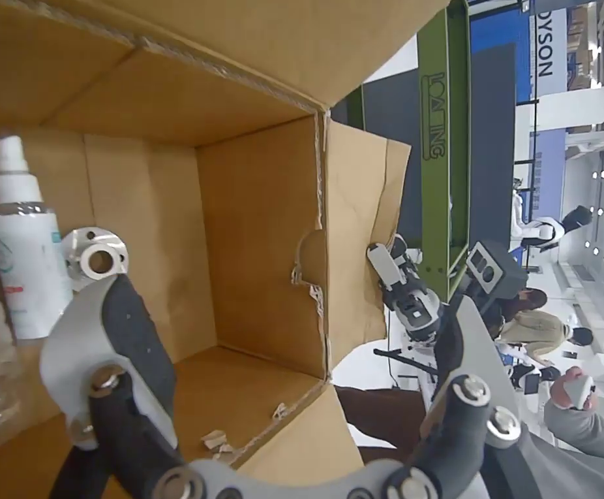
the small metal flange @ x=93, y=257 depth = 24.8 cm
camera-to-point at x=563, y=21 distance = 506.6 cm
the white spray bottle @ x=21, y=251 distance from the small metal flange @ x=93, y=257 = 5.7 cm
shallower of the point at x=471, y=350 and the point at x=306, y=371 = The point at x=471, y=350
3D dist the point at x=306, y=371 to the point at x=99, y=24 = 27.4 cm
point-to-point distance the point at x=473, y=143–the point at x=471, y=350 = 132.8 cm
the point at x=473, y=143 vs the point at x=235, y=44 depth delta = 103.5 cm
